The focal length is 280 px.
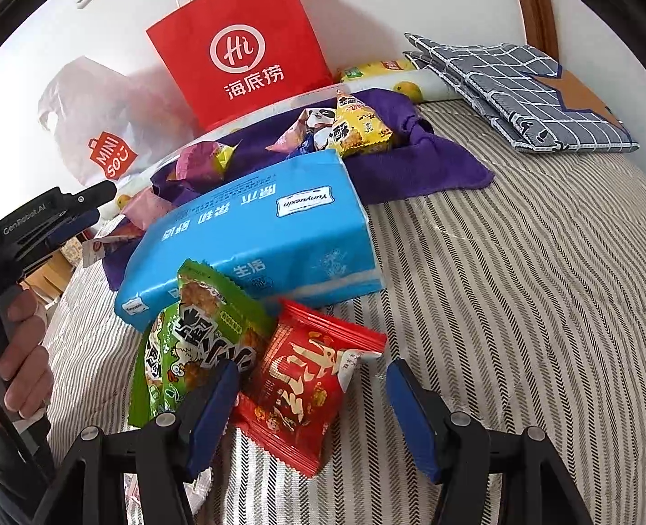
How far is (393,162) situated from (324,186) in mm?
77

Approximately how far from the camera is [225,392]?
9.0 centimetres

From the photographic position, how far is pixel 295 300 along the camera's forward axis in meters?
0.148

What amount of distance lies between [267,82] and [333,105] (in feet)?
0.405

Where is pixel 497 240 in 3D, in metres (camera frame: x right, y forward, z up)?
(0.112, 0.155, 0.017)

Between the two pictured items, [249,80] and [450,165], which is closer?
[450,165]

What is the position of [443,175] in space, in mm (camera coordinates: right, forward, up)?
(90, 191, 67)

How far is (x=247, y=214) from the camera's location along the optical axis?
13.8 centimetres

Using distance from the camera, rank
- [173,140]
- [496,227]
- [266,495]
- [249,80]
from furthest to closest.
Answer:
[173,140] > [249,80] > [496,227] > [266,495]

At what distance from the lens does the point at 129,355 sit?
0.180m

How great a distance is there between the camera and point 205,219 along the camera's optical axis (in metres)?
0.149

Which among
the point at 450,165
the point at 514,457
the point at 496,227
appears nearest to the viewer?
the point at 514,457

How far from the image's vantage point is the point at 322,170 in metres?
0.148

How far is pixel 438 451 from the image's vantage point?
0.192 feet

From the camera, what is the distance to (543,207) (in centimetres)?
16.1

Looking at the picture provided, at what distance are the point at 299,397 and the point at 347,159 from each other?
0.155 metres

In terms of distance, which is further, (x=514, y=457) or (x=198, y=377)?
(x=198, y=377)

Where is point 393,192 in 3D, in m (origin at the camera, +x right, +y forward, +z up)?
(0.052, 0.201, 0.053)

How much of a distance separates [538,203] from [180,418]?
0.813 ft

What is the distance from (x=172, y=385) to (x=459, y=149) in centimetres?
23.8

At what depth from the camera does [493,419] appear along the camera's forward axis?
0.092 m

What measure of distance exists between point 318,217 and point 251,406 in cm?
8.8

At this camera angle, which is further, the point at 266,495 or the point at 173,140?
the point at 173,140
